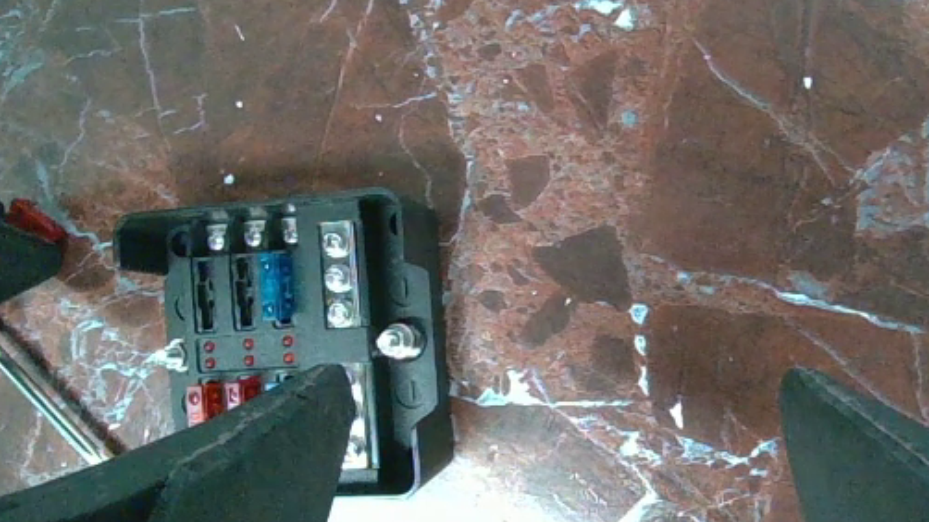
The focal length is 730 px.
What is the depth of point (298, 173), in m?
0.23
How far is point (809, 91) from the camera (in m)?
0.21
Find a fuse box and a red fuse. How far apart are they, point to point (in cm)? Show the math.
Fuse box: pixel (291, 285), depth: about 20.7 cm
Red fuse: pixel (197, 389), depth: about 20.4 cm
Gap in the image plane: about 3.9 cm
Depth gap = 20.7 - 20.4 = 0.3 cm
Total distance = sqrt(gap in the image plane^2 + depth gap^2) = sqrt(3.9^2 + 0.3^2) = 3.9 cm
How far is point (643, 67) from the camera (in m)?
0.22
